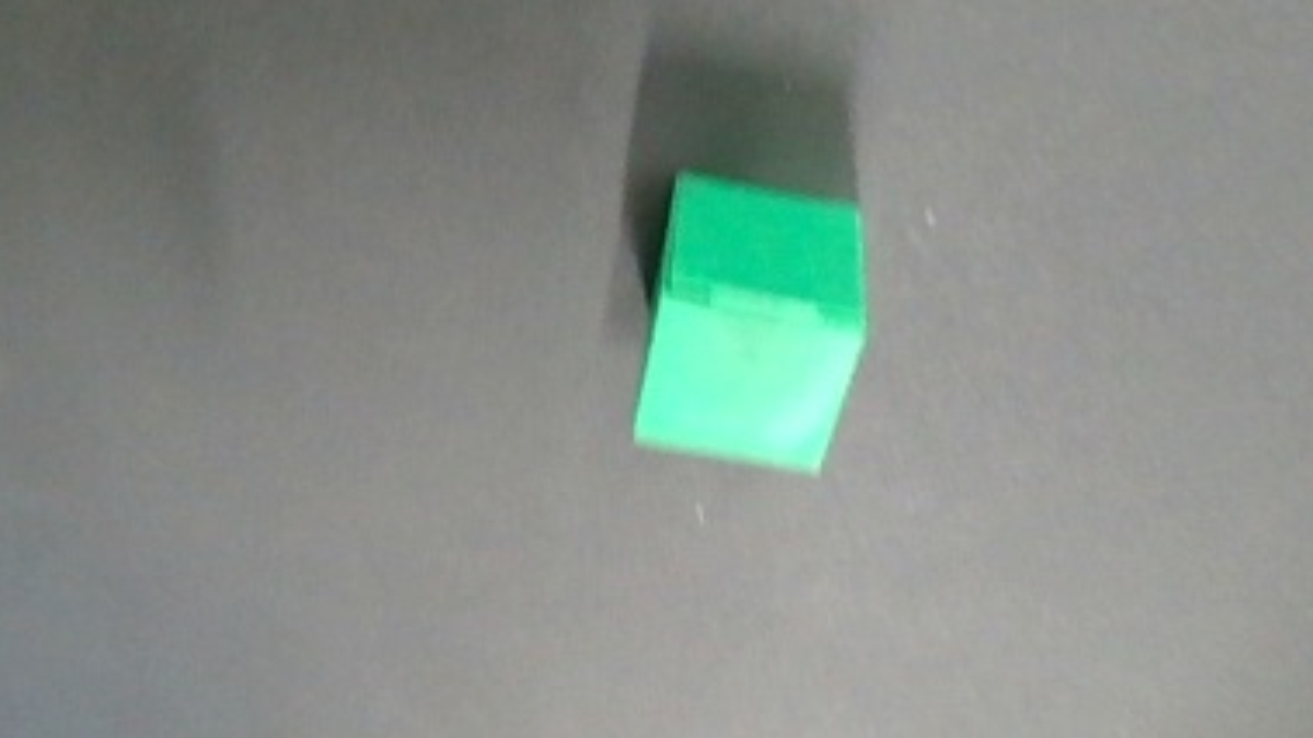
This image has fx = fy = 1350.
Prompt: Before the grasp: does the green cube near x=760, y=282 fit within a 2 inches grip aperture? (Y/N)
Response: Y

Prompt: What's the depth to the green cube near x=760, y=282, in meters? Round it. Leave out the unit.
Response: 0.23

